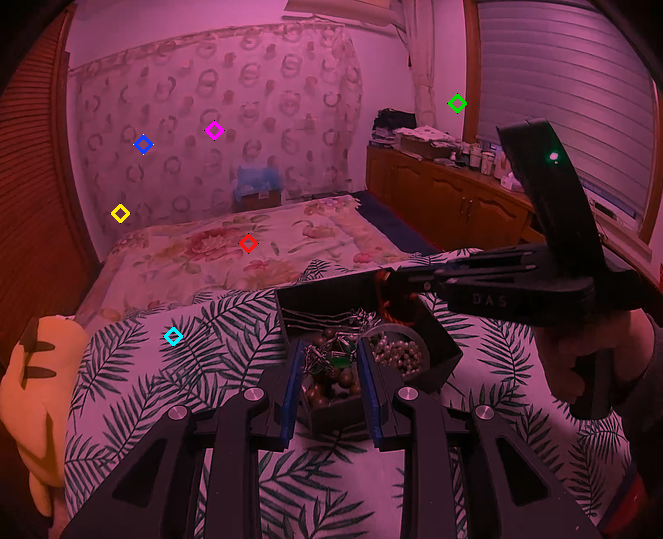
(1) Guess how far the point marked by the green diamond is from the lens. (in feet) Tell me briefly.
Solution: Approximately 4.7 ft.
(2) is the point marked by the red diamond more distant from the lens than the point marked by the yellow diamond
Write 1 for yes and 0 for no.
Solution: 0
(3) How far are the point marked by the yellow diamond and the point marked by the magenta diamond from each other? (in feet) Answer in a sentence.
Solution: I get 3.2 ft.
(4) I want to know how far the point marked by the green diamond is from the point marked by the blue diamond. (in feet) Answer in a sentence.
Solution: I get 7.8 ft.
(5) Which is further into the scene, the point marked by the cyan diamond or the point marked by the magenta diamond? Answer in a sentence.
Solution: The point marked by the magenta diamond, it's more distant.
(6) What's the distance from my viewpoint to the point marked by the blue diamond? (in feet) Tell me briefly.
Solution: Somewhere near 4.2 ft.
